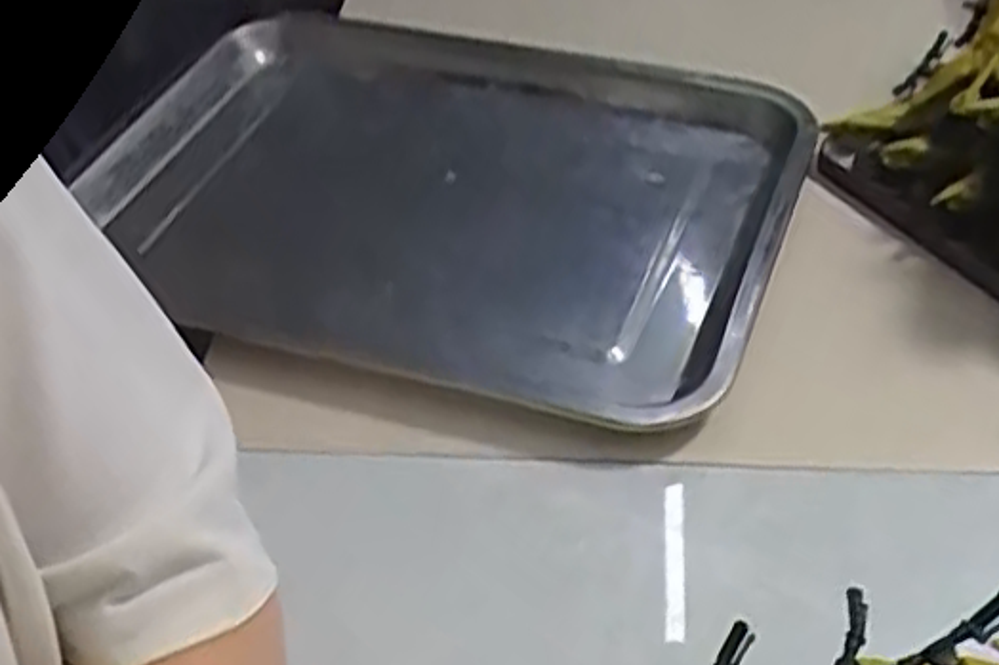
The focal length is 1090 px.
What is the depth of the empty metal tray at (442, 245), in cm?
54.5
